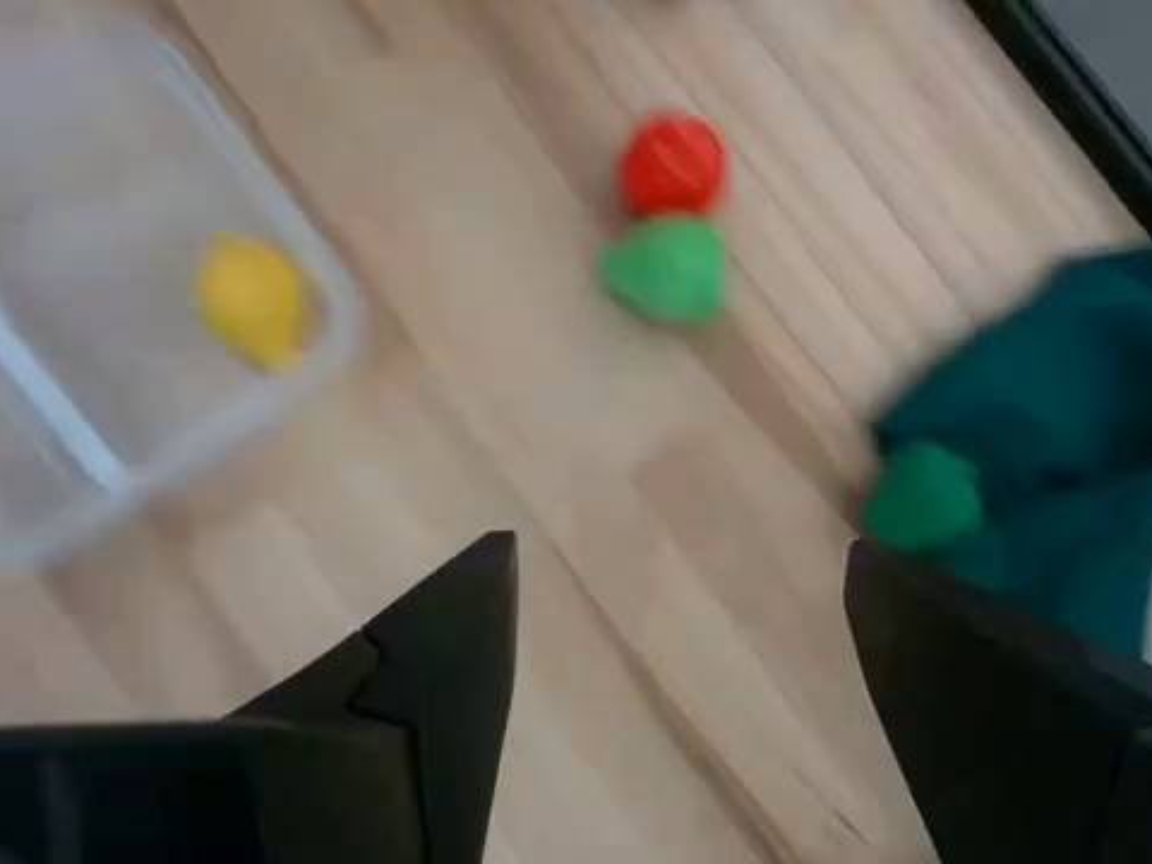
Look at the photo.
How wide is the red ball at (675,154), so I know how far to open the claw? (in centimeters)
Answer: Somewhere near 5.0 centimeters.
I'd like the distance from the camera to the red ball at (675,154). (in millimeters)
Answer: It's 370 millimeters away.
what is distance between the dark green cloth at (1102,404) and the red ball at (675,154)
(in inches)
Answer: They're about 9.9 inches apart.
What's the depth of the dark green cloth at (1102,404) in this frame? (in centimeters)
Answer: 39.7 centimeters.
